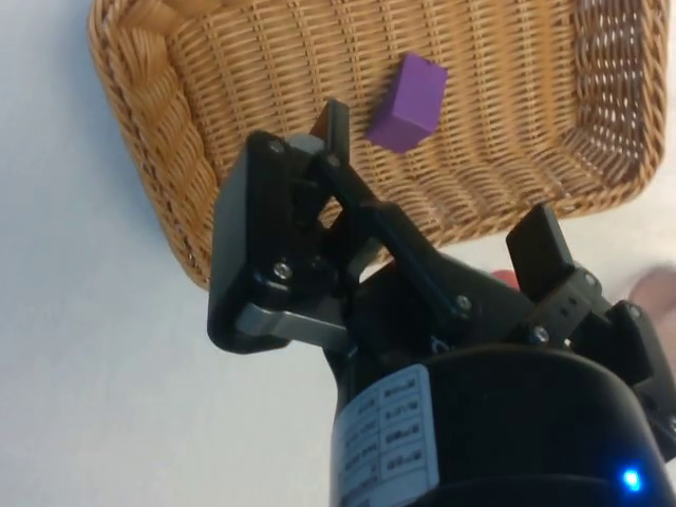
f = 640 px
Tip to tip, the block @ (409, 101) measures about 60 millimetres.
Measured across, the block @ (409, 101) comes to 37 millimetres.
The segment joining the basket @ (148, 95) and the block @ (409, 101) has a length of 152 millimetres.
